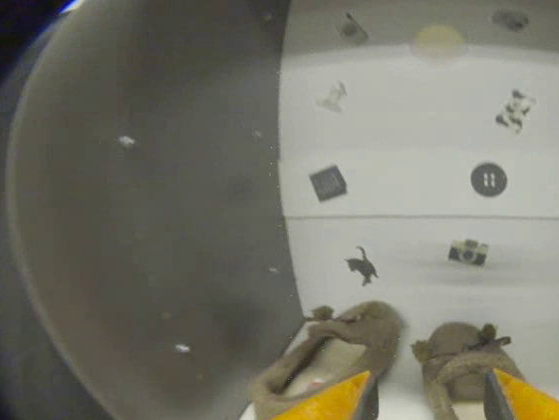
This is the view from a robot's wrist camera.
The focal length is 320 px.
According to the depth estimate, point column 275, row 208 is 349 mm from the camera.
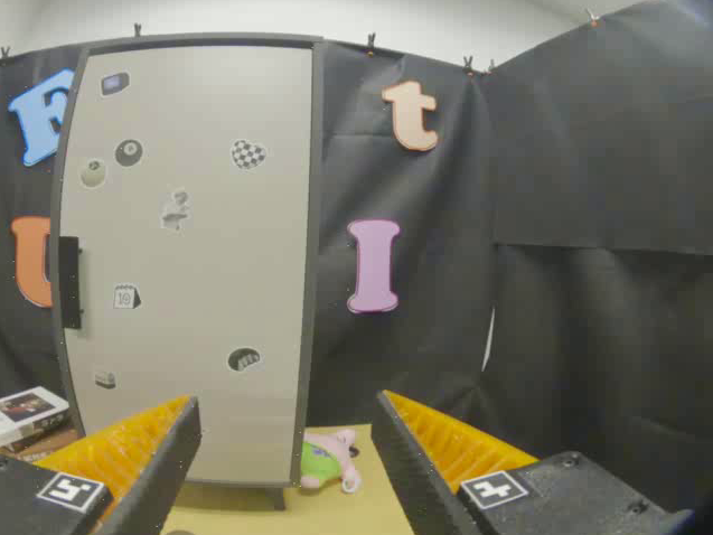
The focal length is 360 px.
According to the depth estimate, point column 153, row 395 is 347 mm from the camera.
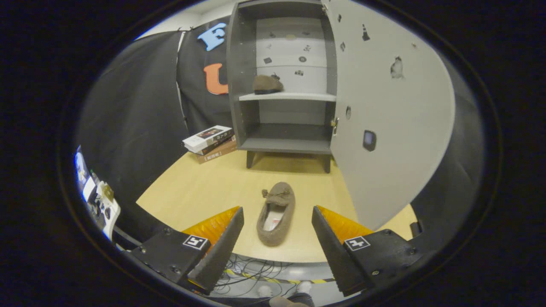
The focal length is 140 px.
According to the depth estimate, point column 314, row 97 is 376 mm from the camera.
